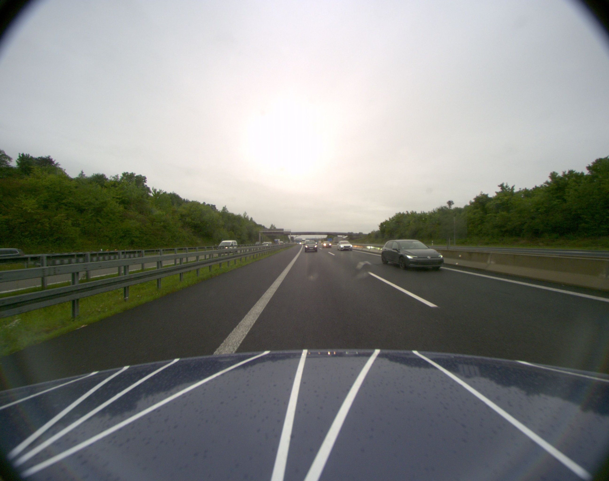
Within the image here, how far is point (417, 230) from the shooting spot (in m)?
61.2

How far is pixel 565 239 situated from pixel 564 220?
3.35 m

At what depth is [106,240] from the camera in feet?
108

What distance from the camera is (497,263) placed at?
28.7 ft

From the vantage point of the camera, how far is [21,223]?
25.1m

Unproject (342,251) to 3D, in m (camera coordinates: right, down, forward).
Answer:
(4.91, 1.16, 28.47)

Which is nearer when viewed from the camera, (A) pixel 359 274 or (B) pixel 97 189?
(A) pixel 359 274

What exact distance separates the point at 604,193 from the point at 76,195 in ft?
237

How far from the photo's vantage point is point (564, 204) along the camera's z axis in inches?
1143

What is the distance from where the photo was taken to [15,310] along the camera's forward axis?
3523mm

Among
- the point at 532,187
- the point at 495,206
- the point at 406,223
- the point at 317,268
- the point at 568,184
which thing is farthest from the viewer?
the point at 406,223

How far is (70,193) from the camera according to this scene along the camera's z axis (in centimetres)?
3285

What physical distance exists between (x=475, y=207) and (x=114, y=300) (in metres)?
55.1

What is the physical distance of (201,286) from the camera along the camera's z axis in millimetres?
8458

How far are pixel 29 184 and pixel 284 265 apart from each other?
39688mm

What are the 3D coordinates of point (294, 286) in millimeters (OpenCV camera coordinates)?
(-413, 1620, 7913)

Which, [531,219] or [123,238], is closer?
[531,219]

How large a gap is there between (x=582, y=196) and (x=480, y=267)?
3635 cm

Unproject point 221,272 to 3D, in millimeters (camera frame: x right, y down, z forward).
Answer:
(-4619, 1618, 11732)

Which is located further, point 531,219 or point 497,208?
point 497,208

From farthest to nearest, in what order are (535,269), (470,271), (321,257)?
(321,257) → (470,271) → (535,269)

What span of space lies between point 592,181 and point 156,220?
2688 inches

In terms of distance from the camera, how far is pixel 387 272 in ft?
33.3
